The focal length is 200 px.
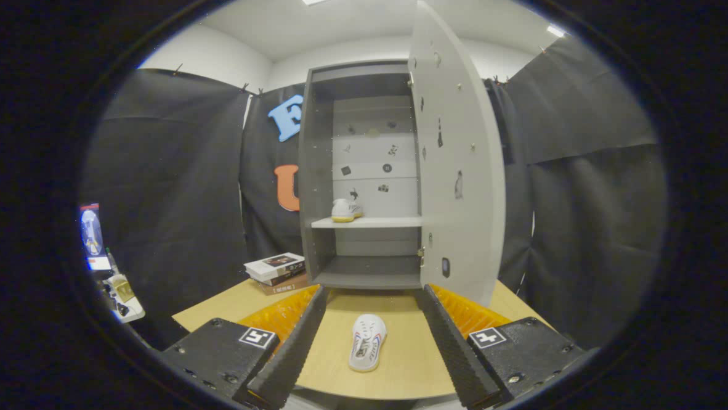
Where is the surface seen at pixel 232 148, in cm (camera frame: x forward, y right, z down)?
(103.8, -83.3, -41.8)

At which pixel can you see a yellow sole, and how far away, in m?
(344,219), 0.567 m

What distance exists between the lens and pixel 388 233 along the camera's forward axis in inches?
31.27

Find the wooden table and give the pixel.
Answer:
(402,367)

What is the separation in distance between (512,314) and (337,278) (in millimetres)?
590

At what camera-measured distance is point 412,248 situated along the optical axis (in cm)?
78.2

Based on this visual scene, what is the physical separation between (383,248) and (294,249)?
1.829 ft

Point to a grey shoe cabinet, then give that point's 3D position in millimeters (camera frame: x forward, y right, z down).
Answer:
(316,170), at (662, -161, -135)

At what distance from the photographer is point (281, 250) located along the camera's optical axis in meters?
1.09

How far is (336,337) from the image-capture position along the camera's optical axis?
413 millimetres

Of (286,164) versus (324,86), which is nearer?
(324,86)

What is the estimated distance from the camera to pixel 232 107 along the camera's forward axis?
3.245ft

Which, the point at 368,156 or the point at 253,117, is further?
the point at 253,117

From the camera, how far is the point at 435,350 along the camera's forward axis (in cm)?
33.2

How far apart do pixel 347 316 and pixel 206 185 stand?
1055 mm

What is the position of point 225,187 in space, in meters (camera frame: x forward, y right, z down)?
(1.002, -0.828, -0.134)

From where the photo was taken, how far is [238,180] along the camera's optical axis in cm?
109.4

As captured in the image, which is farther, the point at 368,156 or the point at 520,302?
the point at 368,156

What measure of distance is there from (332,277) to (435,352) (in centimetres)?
40.0

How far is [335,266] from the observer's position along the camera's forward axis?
0.69 m
